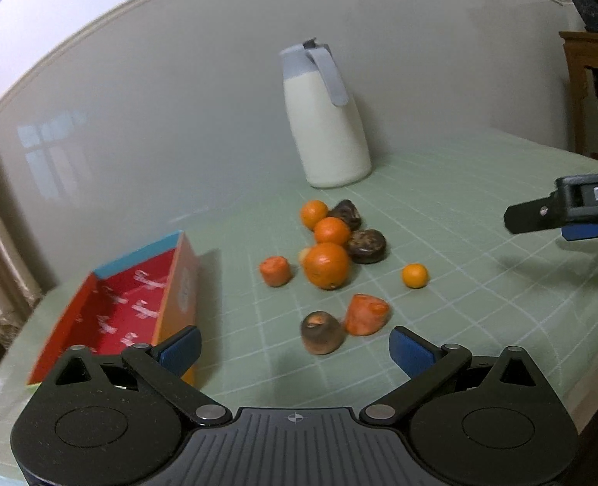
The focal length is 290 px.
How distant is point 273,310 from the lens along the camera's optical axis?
26.4cm

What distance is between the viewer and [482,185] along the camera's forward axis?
14.27 inches

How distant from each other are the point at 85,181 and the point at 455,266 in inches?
27.97

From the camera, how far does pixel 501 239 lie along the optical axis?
0.247 meters

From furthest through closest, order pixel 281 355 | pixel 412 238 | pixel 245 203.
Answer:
pixel 245 203 → pixel 412 238 → pixel 281 355

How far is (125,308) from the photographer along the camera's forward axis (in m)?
0.342

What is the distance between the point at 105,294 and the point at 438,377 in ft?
1.453

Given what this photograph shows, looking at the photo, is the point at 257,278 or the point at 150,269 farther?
the point at 150,269

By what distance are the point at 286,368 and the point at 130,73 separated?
623 millimetres

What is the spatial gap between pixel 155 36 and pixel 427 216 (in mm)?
616

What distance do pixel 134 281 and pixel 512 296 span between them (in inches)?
17.90

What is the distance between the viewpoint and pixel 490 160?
1.447 ft

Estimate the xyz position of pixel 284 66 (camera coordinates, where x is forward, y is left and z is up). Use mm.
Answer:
(436, 24, 308)

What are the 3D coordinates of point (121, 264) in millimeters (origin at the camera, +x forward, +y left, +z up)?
(362, 257, -28)

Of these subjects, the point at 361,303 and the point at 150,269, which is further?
the point at 150,269

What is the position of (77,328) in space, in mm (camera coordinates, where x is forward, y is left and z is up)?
(269, 276, -102)

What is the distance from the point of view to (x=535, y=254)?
0.209 metres

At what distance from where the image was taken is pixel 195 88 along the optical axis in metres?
0.499

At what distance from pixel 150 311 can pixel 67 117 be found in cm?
52.5

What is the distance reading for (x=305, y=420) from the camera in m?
0.056

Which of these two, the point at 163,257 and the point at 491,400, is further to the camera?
the point at 163,257

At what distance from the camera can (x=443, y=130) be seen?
62.4 centimetres

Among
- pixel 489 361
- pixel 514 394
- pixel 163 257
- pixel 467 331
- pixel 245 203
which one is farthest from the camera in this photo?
pixel 245 203
